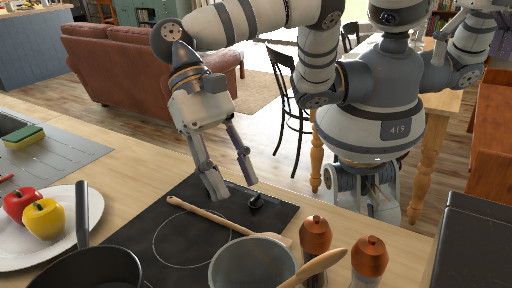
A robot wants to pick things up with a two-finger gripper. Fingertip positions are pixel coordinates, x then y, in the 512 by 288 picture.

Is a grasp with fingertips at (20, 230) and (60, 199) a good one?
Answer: Yes

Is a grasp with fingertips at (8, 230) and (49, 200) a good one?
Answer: No

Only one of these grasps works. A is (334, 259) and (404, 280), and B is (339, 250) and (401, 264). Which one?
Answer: B

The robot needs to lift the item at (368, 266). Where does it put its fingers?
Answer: [[342, 263], [398, 252]]

